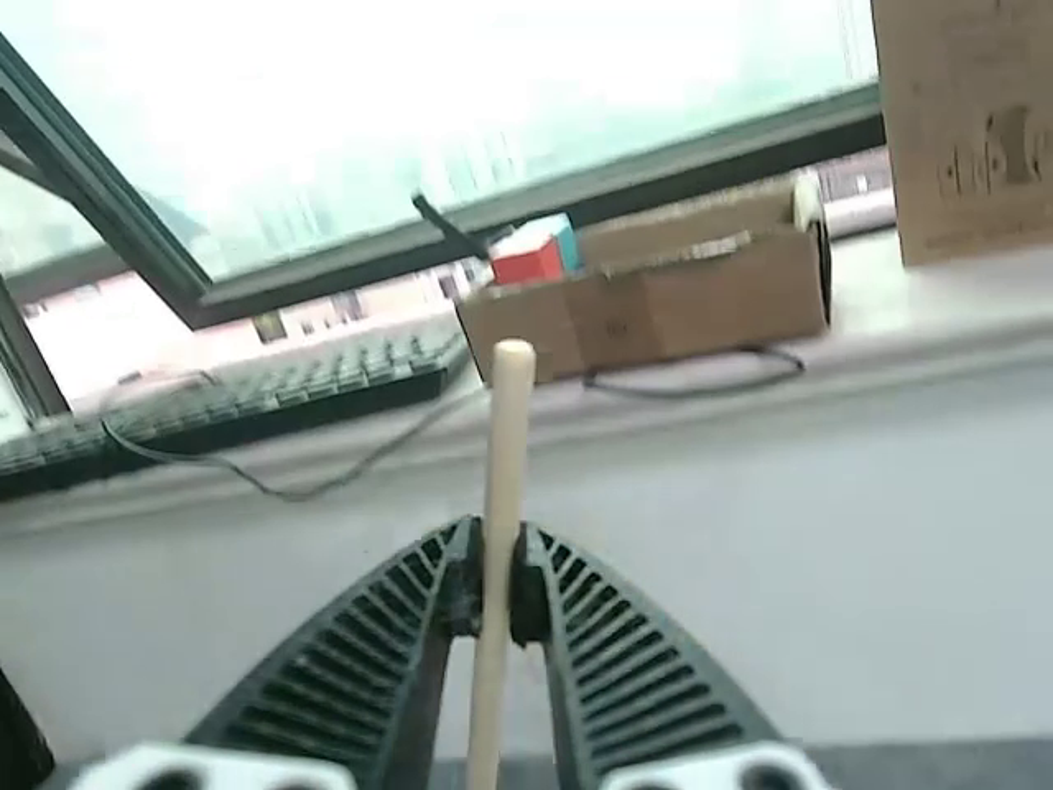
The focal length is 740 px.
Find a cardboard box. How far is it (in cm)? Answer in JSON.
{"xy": [708, 275], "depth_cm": 33.1}
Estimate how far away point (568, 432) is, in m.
0.391
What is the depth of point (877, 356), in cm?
33.4
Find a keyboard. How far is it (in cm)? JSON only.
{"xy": [389, 369], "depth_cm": 41.9}
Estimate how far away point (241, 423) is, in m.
0.437
